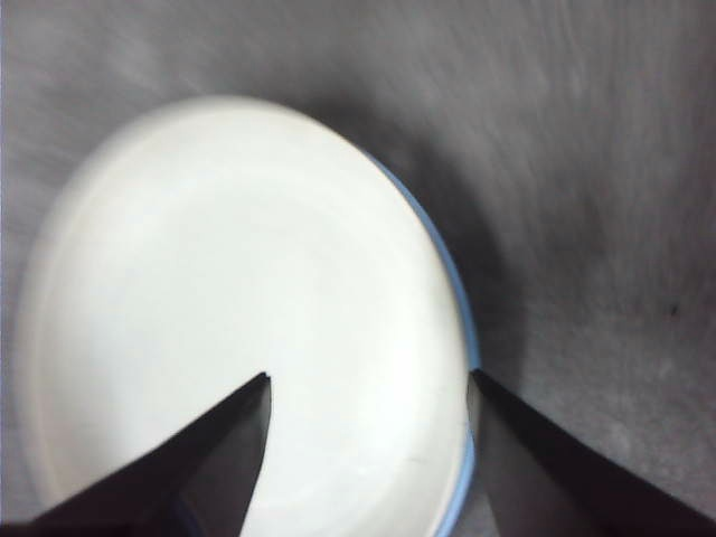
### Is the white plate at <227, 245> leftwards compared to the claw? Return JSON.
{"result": true}

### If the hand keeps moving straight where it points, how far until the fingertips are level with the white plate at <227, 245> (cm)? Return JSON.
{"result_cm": 11.5}

